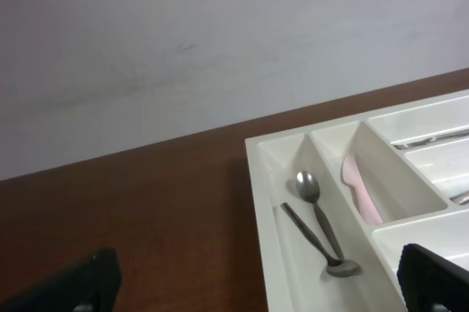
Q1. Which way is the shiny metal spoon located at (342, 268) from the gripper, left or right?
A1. right

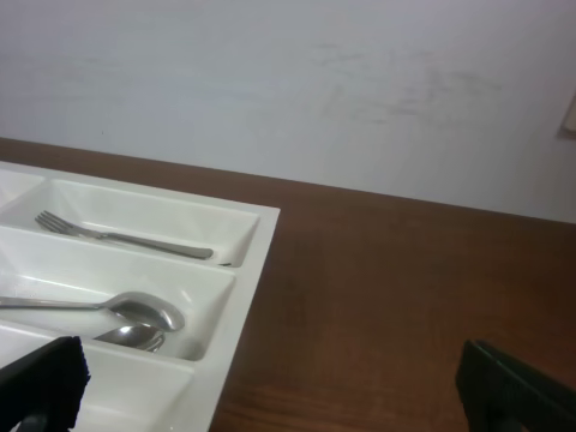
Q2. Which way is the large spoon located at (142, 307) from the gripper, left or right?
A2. left

